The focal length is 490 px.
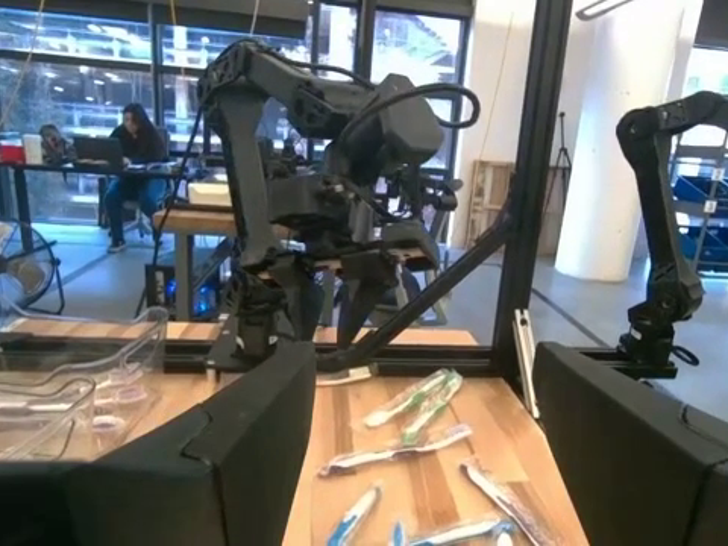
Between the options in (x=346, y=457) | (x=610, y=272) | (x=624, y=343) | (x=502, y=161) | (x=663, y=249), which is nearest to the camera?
(x=346, y=457)

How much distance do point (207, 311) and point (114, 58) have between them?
9.589 feet

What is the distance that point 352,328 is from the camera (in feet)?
1.374

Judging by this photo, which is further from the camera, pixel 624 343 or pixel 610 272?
pixel 610 272

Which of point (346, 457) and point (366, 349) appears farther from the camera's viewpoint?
point (366, 349)

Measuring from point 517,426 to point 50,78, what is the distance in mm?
4692

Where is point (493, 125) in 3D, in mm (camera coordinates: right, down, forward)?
(1229, -1397, 4593)

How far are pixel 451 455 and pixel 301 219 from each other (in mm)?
308

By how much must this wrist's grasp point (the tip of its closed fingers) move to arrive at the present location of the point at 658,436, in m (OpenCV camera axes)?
(0.025, 0.002, -0.044)

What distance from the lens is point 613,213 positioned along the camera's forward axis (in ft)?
13.220

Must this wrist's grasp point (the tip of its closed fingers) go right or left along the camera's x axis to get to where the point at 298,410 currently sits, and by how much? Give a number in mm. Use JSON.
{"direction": "left", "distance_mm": 27}

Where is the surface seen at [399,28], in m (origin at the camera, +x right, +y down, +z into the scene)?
(0.323, -2.192, 4.388)

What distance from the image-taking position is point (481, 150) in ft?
15.267

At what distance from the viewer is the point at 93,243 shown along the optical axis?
4.002 meters

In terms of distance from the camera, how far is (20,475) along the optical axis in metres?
0.035

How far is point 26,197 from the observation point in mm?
3853

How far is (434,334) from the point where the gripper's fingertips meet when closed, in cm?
74.7

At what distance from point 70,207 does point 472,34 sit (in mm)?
3687

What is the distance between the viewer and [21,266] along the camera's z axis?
2.906 meters

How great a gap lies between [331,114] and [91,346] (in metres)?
0.511

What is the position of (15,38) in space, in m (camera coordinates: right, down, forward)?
(-2.714, -1.830, 3.956)

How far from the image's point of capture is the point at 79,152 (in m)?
3.698

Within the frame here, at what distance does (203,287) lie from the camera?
7.113 feet

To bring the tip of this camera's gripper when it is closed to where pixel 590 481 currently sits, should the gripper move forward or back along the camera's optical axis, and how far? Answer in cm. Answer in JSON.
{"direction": "back", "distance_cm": 2.7}

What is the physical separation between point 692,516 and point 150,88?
4671 mm

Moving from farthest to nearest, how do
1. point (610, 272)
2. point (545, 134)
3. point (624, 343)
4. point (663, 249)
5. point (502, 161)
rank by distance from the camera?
point (502, 161) > point (610, 272) > point (624, 343) > point (663, 249) > point (545, 134)

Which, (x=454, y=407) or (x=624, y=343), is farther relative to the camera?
(x=624, y=343)
